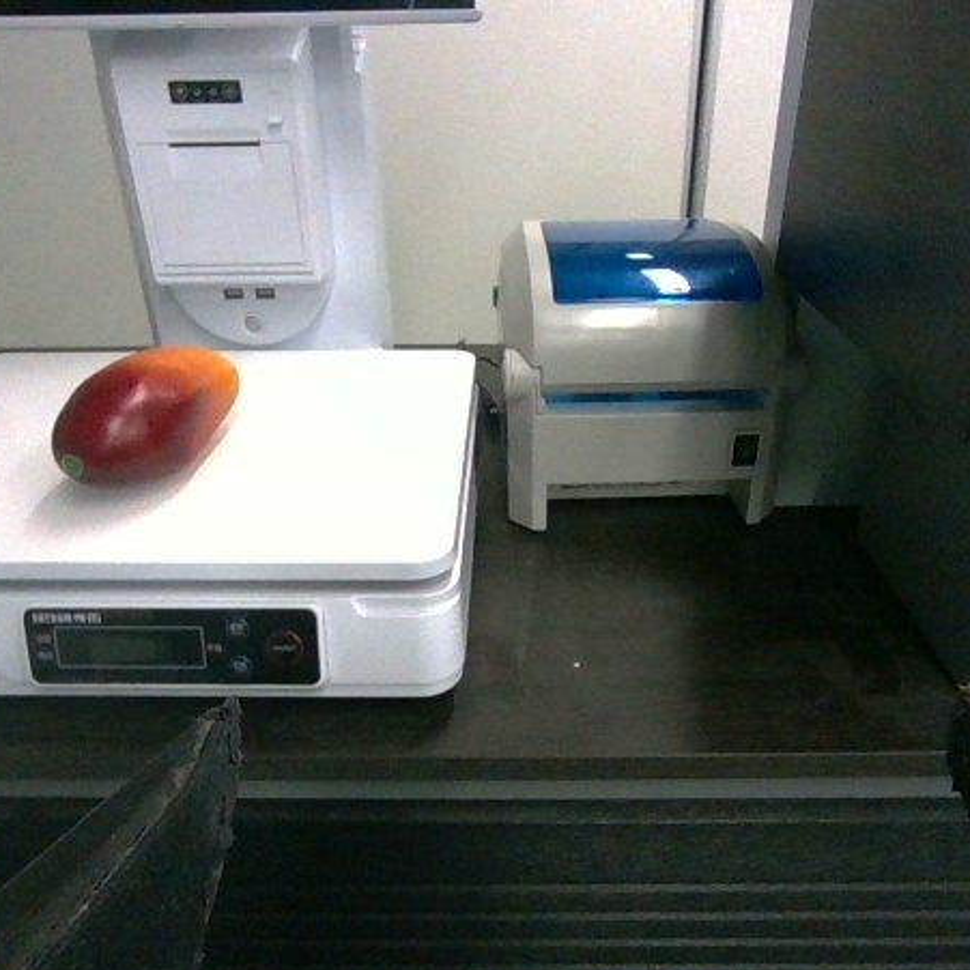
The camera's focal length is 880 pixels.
Suppose a calibration error shifted a marker from the mango to the printer. In which direction is the shift, left or right?
Answer: right
If you cropped inward from the right edge of this photo, which would be cut off first, the mango or the printer?
Answer: the printer
Suppose the image were accidentally flipped left-to-right. On which side of centre would the white scale at (332, 601) then be, right or left?
Answer: right
